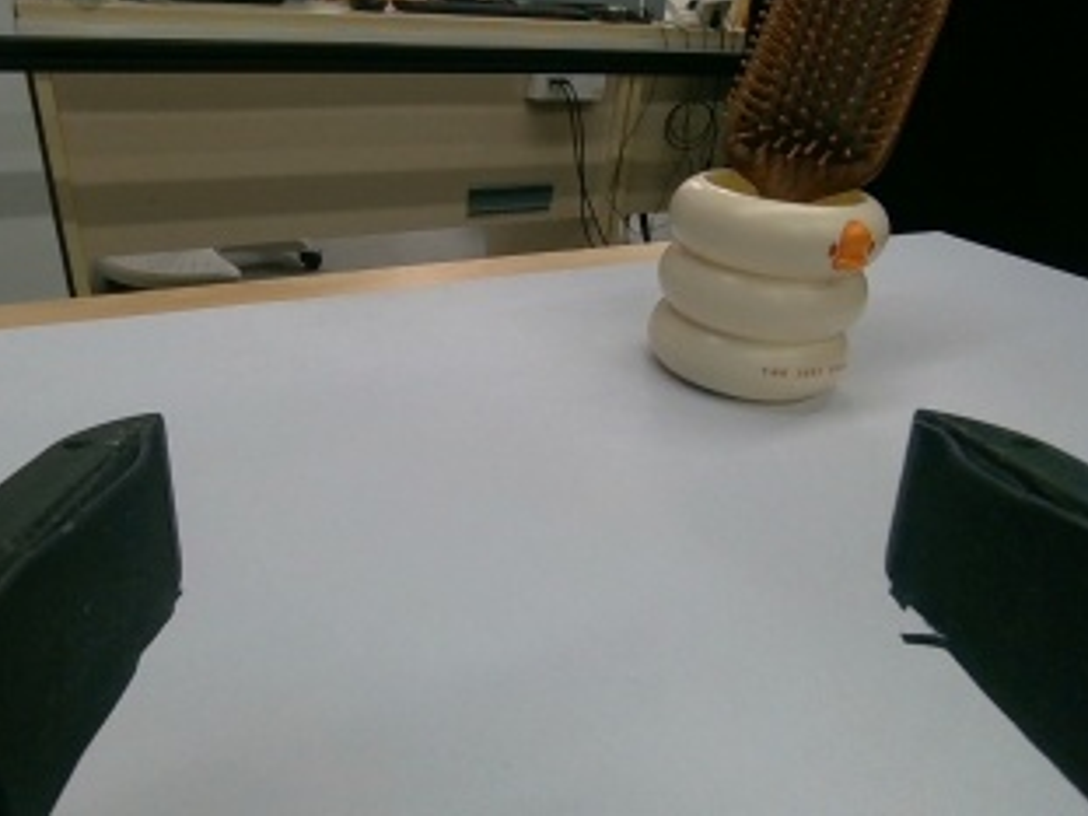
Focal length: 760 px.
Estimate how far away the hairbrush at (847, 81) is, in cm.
36.1
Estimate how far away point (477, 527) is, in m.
0.285
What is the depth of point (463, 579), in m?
0.260
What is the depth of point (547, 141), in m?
1.611
